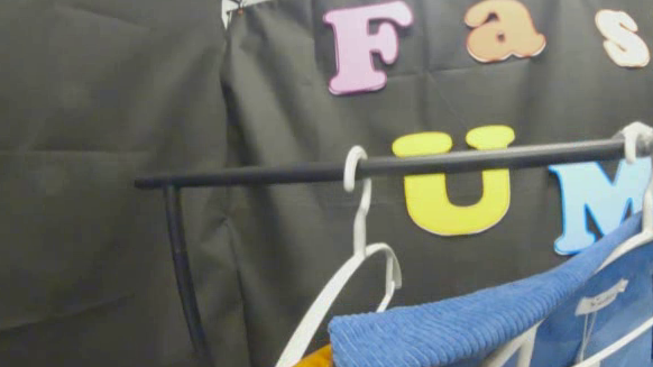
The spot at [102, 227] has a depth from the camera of 71.4 cm.
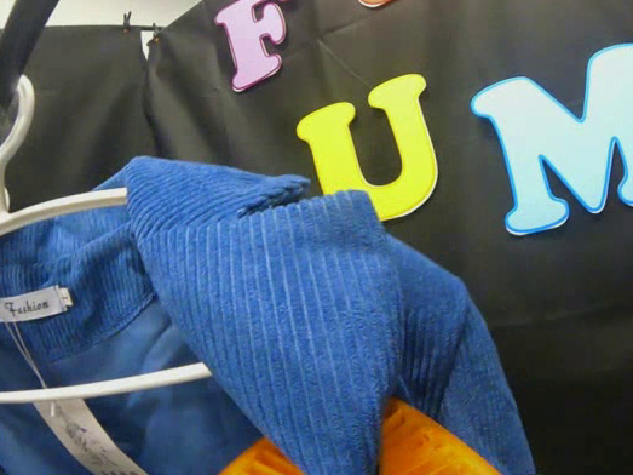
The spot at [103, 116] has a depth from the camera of 105.6 cm.
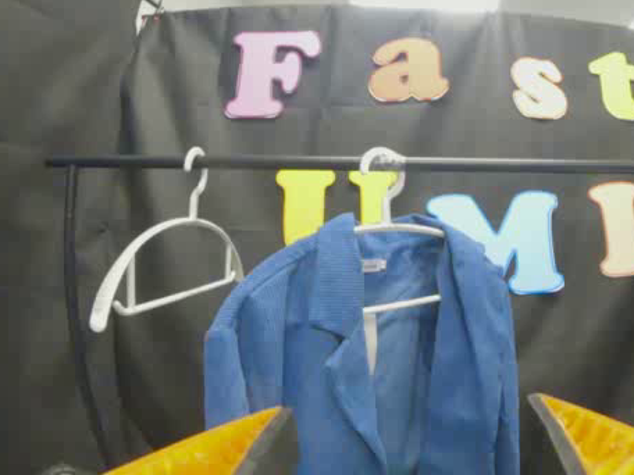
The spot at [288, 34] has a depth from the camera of 131.1 cm.
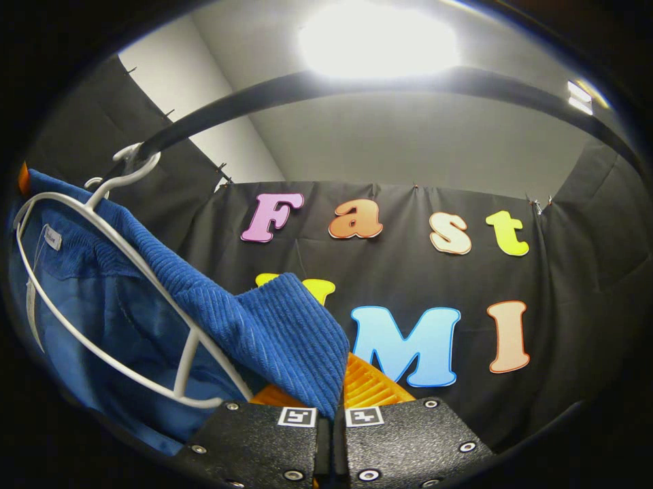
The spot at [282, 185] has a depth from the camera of 111.7 cm.
